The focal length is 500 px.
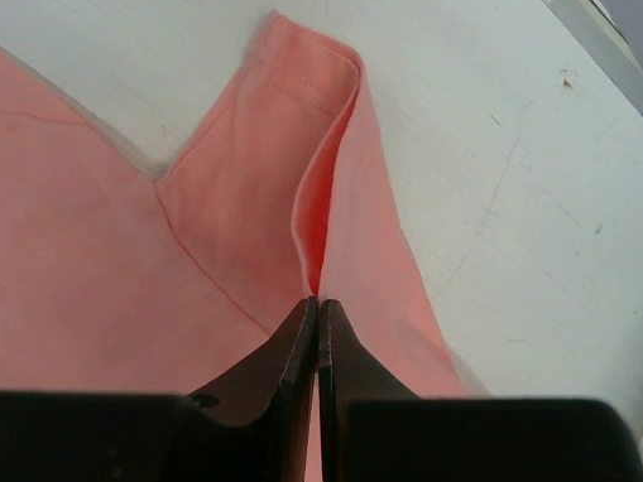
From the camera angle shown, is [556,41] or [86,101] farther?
[556,41]

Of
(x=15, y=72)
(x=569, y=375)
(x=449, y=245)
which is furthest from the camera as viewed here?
(x=569, y=375)

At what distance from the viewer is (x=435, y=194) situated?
0.240 m

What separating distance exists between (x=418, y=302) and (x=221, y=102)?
129mm

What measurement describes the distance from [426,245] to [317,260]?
5.5cm

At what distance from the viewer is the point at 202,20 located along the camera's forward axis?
207 millimetres

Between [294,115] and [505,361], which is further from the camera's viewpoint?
[505,361]

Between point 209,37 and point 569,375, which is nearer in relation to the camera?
point 209,37

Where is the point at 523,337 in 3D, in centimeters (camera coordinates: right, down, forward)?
(10.9, 5.2, 26.0)

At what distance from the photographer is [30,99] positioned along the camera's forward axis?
18.9 centimetres

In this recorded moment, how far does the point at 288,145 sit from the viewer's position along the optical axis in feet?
0.712

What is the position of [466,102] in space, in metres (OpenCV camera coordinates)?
(0.072, -0.068, 0.242)

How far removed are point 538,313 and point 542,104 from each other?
0.364 feet

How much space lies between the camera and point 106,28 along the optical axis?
19.7 centimetres

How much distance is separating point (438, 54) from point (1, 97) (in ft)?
0.606

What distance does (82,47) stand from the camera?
19.5cm

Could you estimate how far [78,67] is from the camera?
0.195m

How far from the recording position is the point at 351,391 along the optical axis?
8.1 centimetres

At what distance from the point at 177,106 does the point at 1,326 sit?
10.9 cm

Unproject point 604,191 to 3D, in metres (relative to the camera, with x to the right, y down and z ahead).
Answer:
(0.158, -0.028, 0.269)

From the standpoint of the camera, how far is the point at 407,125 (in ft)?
0.768

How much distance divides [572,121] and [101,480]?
28.4 centimetres

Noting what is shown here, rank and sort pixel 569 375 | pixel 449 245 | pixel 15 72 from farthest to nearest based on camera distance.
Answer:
pixel 569 375, pixel 449 245, pixel 15 72
